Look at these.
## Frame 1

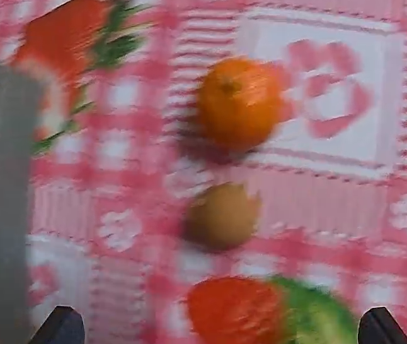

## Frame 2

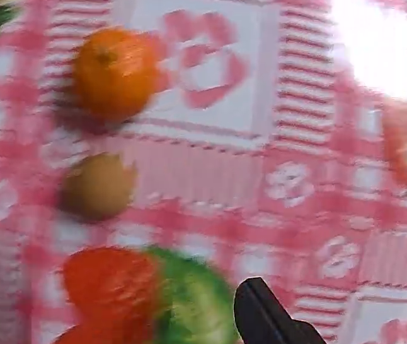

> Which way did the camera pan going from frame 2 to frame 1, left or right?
left
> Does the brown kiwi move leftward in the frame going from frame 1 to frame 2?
yes
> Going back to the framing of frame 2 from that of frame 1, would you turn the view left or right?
right
